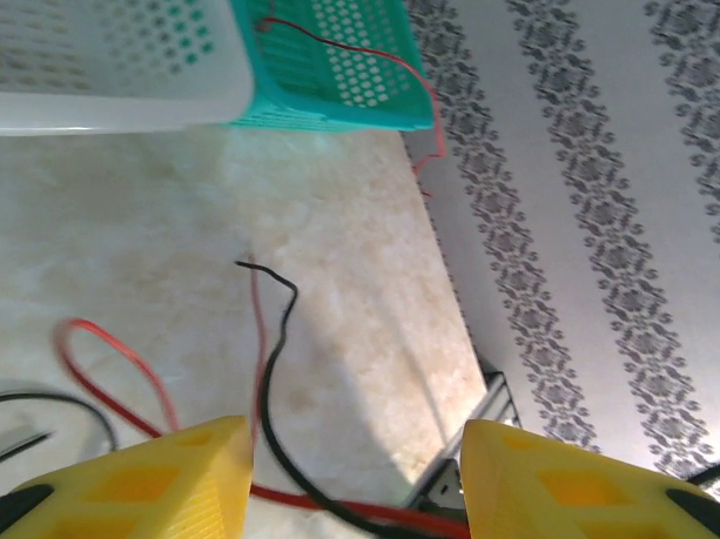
Between the point at <559, 13> and the point at <181, 48>, the greater distance from the camera belongs to the point at <559, 13>.
In the real scene, the point at <94, 288> and the point at <267, 314> are separated by 13.8 centimeters, point to point.
From the viewpoint, the point at <309, 255> is farther than the point at <96, 492> by approximately 37.9 centimeters.
In this image, the depth of the point at <94, 288> is roughly 28.3 centimeters.
